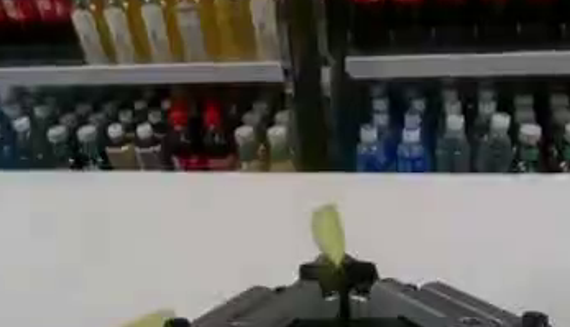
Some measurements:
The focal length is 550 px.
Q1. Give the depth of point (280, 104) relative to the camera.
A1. 121.6 centimeters.

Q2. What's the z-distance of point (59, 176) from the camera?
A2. 56.9 centimeters.

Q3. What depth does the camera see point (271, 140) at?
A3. 109.6 centimeters.

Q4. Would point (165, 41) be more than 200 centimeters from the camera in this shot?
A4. No.

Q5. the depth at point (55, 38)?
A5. 112.1 centimeters.

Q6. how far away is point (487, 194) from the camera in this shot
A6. 45.2 centimeters.

